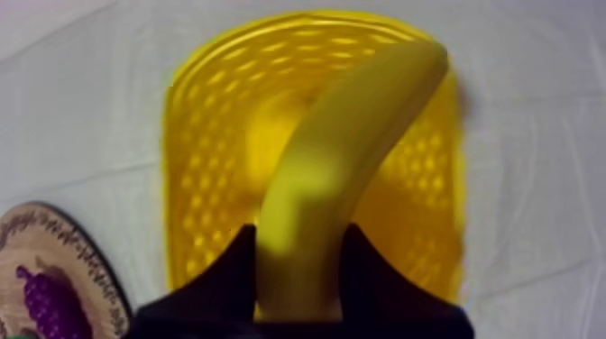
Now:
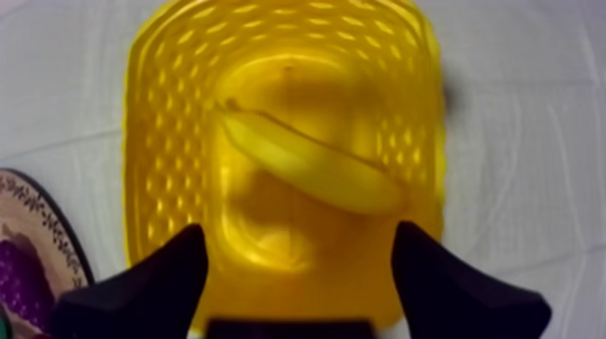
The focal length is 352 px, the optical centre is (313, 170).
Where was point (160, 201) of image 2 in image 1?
[197, 237]
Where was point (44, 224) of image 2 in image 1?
[79, 258]
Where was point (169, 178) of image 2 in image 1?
[205, 215]
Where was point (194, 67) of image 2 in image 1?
[225, 104]
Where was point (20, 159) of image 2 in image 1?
[50, 193]
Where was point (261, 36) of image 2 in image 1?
[287, 70]
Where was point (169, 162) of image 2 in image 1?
[205, 200]
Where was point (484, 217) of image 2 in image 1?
[504, 231]
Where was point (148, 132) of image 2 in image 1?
[184, 172]
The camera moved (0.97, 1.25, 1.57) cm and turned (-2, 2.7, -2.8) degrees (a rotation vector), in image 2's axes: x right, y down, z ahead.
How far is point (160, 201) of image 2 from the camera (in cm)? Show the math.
Same point in image 1: (197, 237)
Lens distortion: too large to triangulate
Depth by eye: about 21.6 cm
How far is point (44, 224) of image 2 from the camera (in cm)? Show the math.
Same point in image 1: (79, 258)
Lens distortion: too large to triangulate
Depth by eye: about 28.0 cm
